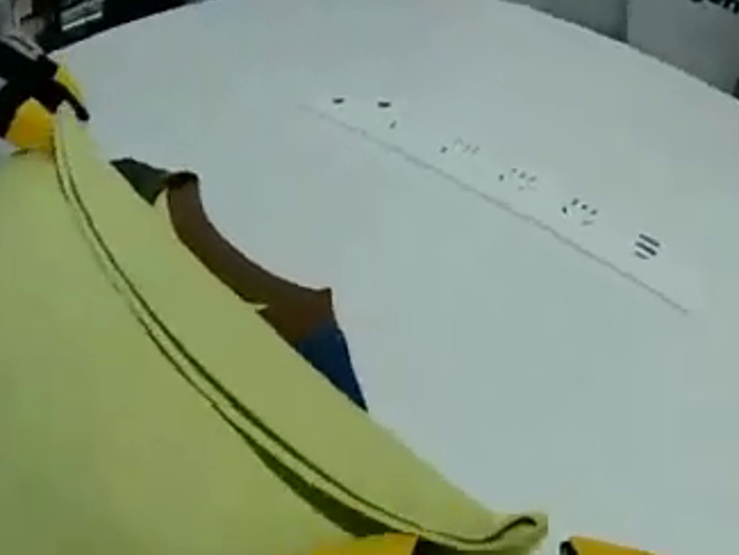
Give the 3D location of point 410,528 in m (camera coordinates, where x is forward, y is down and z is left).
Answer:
(0.112, 0.065, -0.008)

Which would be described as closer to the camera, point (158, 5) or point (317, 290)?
point (317, 290)

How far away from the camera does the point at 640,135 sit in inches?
13.71

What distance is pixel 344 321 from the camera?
0.181 metres

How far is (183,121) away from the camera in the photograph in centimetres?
30.6

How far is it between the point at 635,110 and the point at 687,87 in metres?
0.239

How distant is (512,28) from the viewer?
576 mm

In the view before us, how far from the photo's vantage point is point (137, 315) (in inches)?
6.76

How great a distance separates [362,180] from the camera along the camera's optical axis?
25.5 cm

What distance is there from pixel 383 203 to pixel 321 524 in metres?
0.160

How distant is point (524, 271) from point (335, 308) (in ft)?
0.282

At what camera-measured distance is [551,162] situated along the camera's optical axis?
11.30 inches

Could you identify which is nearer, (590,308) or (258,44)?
(590,308)

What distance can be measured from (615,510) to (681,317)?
0.366 feet

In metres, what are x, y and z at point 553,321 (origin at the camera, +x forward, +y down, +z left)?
(0.186, 0.018, -0.075)

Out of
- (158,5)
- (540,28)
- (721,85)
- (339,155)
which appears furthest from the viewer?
(158,5)

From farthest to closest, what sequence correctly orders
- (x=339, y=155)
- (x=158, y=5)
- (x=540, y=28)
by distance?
(x=158, y=5), (x=540, y=28), (x=339, y=155)

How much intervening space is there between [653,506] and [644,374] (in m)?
0.059

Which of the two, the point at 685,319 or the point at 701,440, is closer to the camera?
the point at 701,440

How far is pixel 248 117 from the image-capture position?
0.310 meters

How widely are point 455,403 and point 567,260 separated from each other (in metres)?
0.102

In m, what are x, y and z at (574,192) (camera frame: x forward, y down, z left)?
(0.263, -0.053, -0.119)

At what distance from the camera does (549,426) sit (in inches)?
5.88
